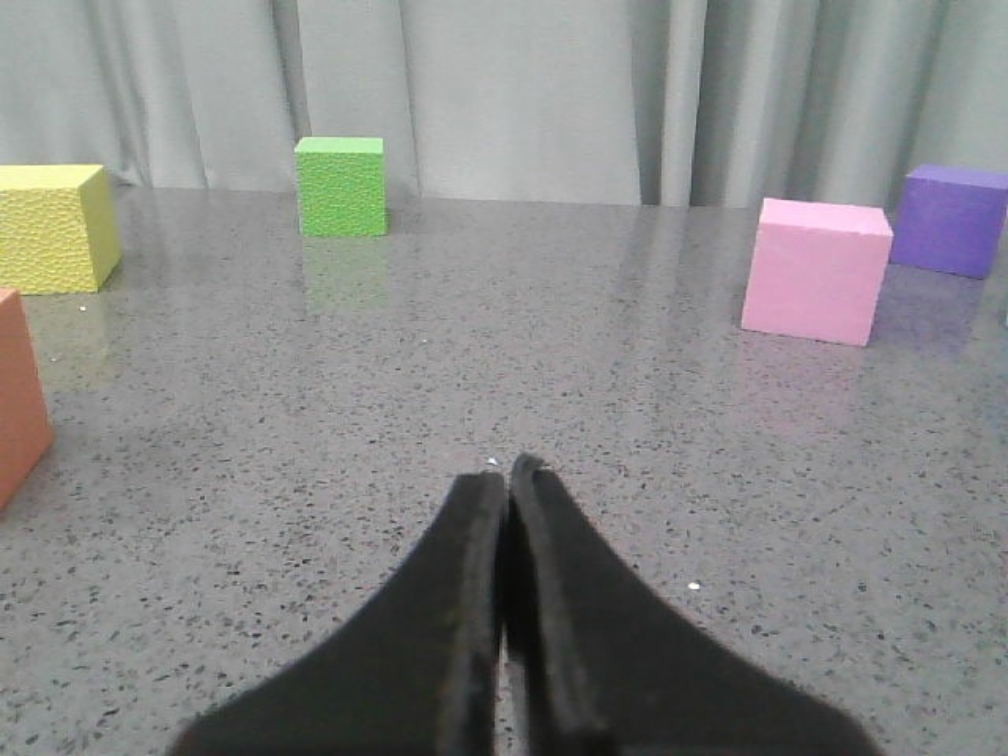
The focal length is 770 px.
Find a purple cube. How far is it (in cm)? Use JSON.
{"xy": [953, 218], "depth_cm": 50.8}
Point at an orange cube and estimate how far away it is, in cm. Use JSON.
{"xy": [18, 396], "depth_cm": 26.7}
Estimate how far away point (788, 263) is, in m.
0.396
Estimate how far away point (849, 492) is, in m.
0.278
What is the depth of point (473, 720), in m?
0.068
